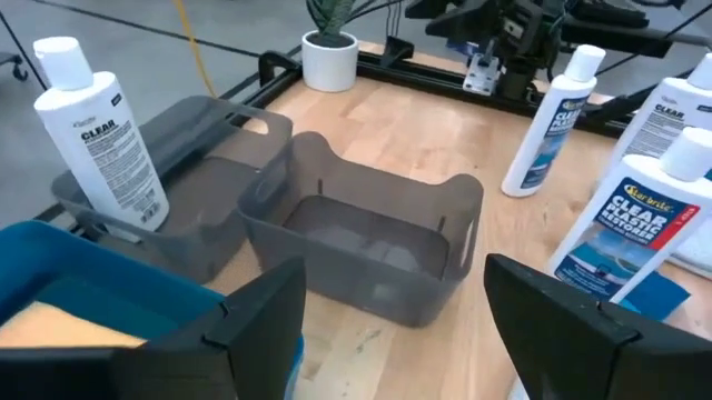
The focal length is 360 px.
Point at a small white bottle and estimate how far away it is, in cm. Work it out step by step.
Position in the image: (574, 83)
Endpoints: (512, 196), (593, 46)
Apparent size = sqrt((593 - 512)^2 + (196 - 46)^2) = 170 px
Physical size: about 17.9 cm
Depth = focal length * physical size / apparent size = 360 * 17.9 / 170 = 37.9 cm
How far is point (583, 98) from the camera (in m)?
0.366
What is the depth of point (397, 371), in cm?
28.3
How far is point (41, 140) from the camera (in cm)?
180.1
